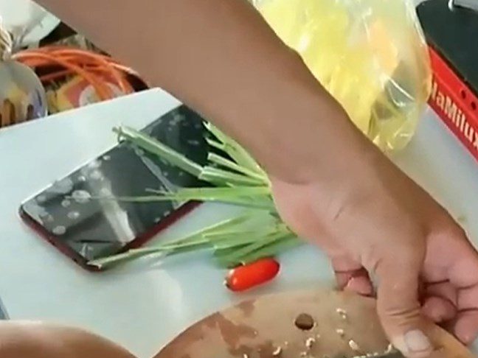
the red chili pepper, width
0.02 metres
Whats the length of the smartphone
0.14 metres
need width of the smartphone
0.07 metres
